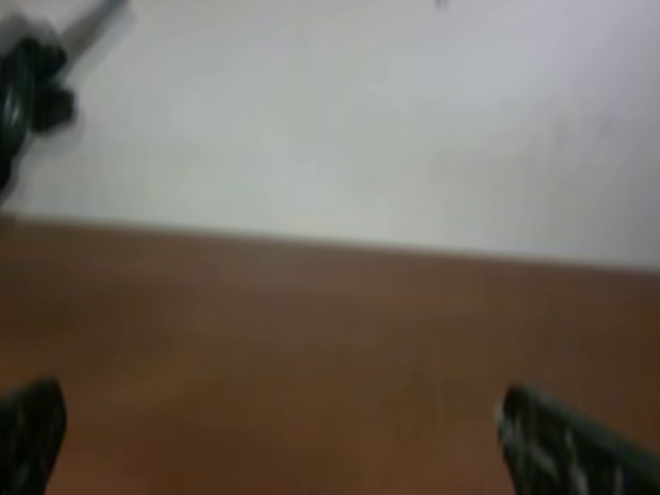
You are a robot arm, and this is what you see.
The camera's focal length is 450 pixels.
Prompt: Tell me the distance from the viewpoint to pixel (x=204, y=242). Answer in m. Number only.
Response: 0.704

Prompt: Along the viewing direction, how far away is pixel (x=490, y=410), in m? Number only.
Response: 0.411

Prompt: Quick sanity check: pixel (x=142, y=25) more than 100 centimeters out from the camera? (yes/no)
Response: no

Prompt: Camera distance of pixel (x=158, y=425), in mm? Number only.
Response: 381

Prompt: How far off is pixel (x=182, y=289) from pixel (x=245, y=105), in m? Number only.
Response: 0.271

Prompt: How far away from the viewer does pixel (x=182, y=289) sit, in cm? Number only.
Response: 58.1

